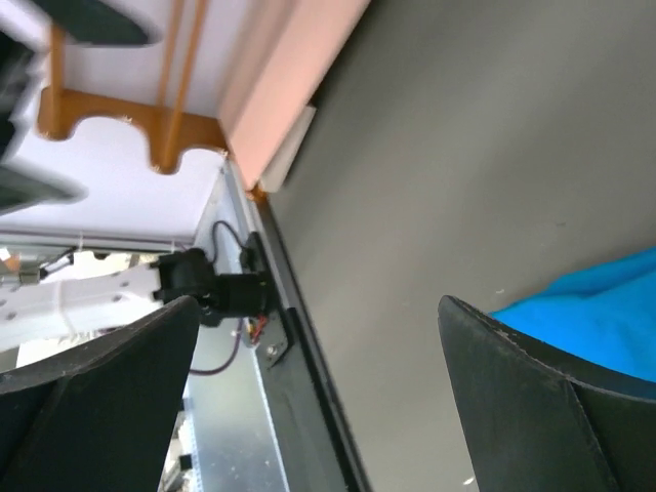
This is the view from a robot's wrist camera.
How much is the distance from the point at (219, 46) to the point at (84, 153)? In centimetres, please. 28.8cm
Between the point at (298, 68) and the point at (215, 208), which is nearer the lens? the point at (298, 68)
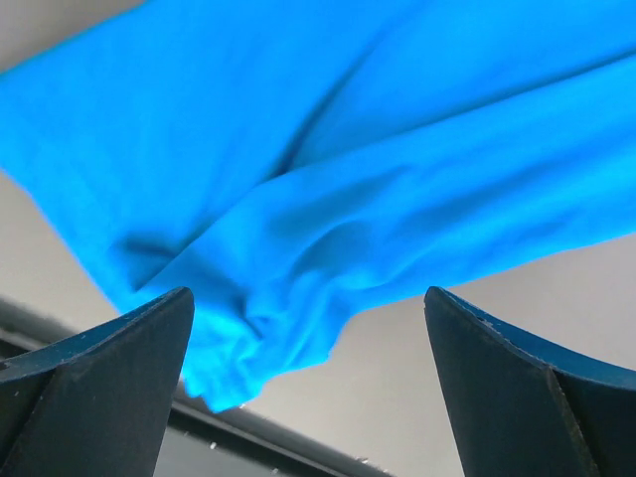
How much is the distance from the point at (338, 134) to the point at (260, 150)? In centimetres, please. 3.6cm
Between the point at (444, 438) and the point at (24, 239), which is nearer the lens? the point at (24, 239)
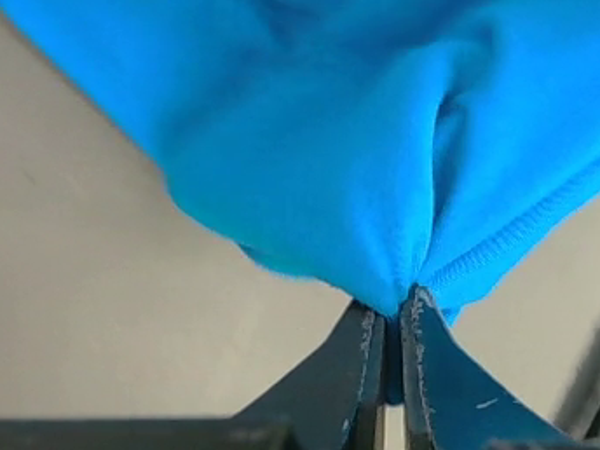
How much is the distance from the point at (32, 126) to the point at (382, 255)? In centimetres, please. 17.5cm
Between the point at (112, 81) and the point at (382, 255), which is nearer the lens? the point at (382, 255)
